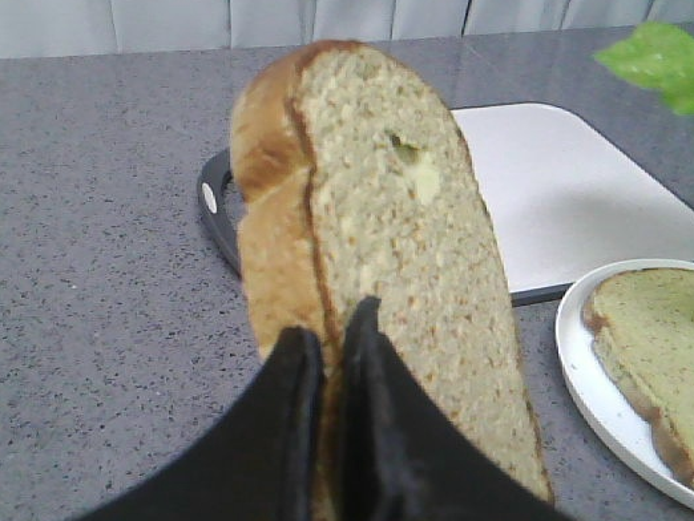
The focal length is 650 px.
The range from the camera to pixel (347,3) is 70.3 cm.
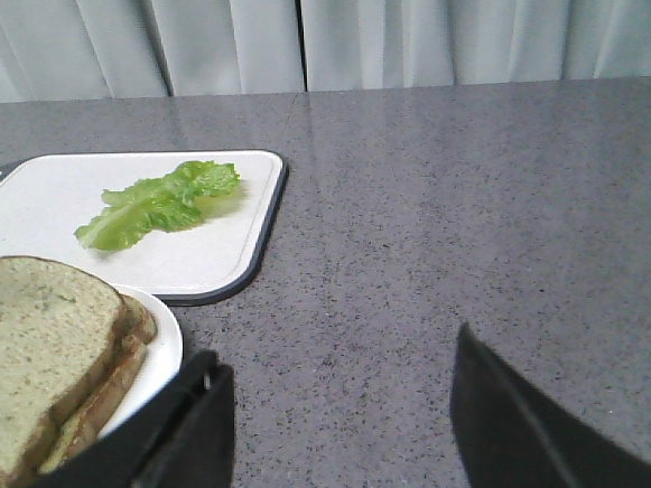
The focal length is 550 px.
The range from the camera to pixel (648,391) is 33.0 cm.
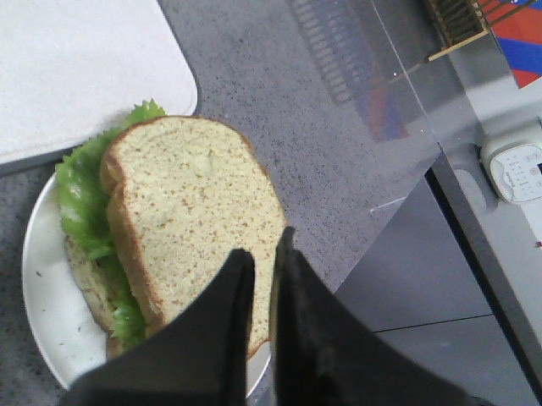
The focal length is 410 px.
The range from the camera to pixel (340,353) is 6.9 cm.
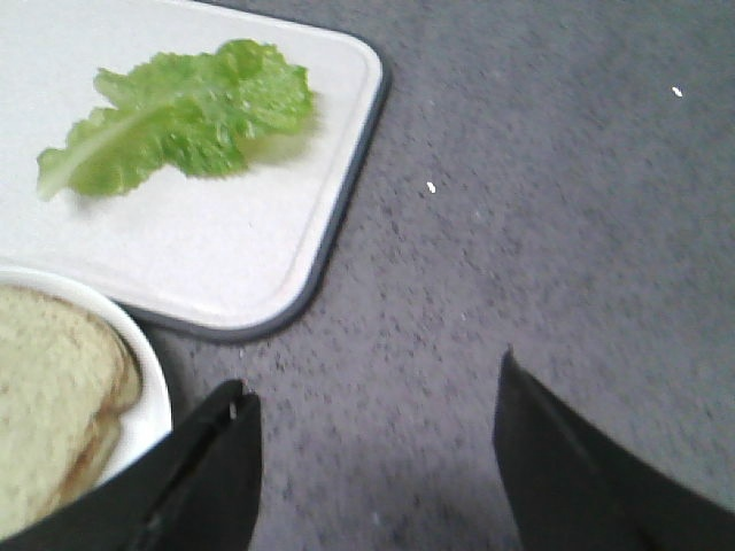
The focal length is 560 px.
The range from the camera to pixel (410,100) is 39.3 cm.
